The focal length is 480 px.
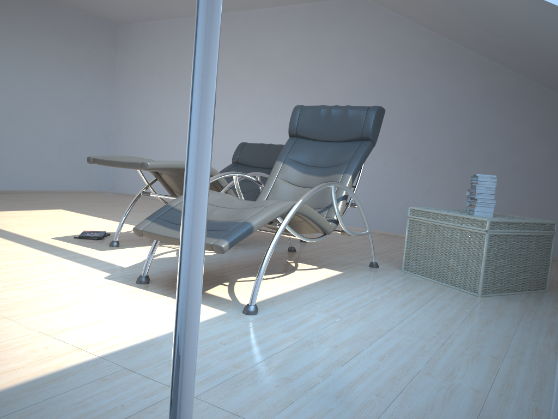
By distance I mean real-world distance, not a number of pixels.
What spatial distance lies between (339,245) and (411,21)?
2932mm

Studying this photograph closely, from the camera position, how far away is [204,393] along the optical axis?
1.54 meters

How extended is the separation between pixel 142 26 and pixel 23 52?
195cm

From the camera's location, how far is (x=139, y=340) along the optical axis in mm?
1925

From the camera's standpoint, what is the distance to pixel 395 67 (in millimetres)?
5890

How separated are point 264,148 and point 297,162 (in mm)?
1163

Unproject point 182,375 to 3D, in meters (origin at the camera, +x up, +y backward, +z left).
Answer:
(-0.06, -0.19, 0.04)

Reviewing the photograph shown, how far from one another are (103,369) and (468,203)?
288cm

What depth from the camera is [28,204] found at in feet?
19.6

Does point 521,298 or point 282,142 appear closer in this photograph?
point 521,298

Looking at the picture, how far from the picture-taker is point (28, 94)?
23.7 feet

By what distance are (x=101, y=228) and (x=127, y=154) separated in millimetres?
4099

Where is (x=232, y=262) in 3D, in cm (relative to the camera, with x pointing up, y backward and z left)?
(-39, -359, 35)

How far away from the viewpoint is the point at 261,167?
186 inches

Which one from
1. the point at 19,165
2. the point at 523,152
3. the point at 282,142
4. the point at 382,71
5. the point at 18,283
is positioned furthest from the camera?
the point at 19,165

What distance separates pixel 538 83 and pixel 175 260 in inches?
164

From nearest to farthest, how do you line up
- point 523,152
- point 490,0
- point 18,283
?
point 18,283, point 490,0, point 523,152

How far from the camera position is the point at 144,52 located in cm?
813

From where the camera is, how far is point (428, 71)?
5.69 m

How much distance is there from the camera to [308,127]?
3829 millimetres

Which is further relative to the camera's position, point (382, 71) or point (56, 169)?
point (56, 169)

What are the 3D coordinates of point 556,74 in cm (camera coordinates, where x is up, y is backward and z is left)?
(116, -415, -238)

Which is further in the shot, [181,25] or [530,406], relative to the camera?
[181,25]
